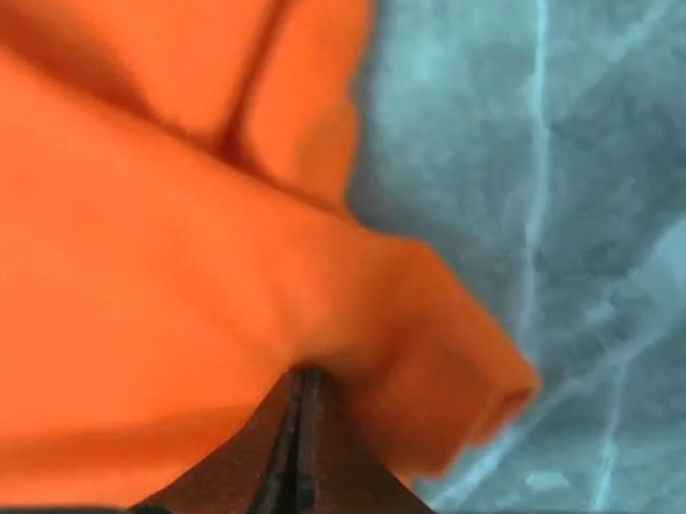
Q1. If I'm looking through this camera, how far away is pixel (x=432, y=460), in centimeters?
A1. I'd estimate 14.3 cm.

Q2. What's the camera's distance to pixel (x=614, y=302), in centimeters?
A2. The depth is 13.3 cm.

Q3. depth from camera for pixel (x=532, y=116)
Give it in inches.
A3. It's roughly 4.9 in from the lens.

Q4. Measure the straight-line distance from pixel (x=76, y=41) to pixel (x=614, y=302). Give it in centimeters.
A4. Close to 11.3 cm.

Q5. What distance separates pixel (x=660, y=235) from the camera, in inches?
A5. 5.0 in, roughly.

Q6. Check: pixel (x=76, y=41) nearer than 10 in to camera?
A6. yes

